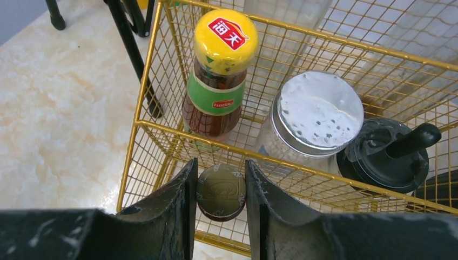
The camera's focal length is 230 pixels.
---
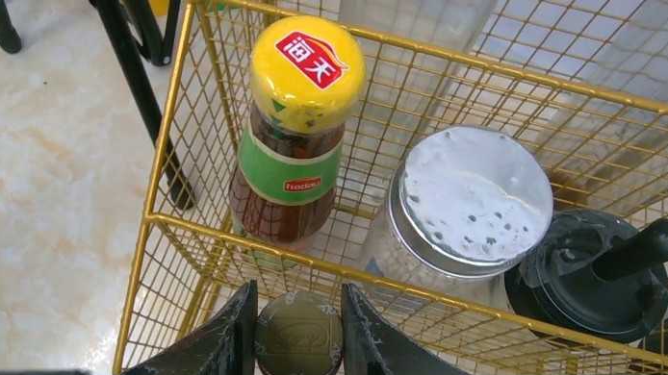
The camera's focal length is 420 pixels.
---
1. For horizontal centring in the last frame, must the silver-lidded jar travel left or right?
left
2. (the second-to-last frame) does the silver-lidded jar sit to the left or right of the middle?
right
